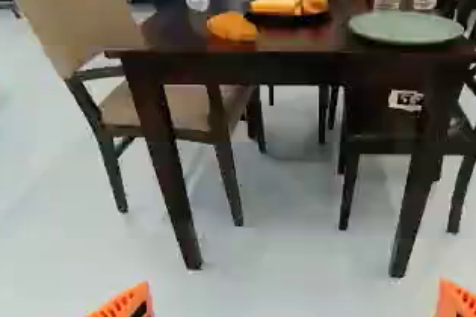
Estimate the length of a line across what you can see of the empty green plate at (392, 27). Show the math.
True size ~ 25.8 cm
Edge pixels: (348, 25), (464, 32)
Size in pixels = sqrt((464 - 348)**2 + (32 - 25)**2) = 116 px
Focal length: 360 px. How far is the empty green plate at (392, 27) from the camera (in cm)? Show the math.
Depth = focal length * true size / size in pixels = 360 * 25.8 / 116 = 80.1 cm
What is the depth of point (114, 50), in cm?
75.4
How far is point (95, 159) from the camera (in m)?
1.78
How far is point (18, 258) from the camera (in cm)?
130.2
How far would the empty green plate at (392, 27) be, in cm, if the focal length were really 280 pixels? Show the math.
Depth = focal length * true size / size in pixels = 280 * 25.8 / 116 = 62.3 cm
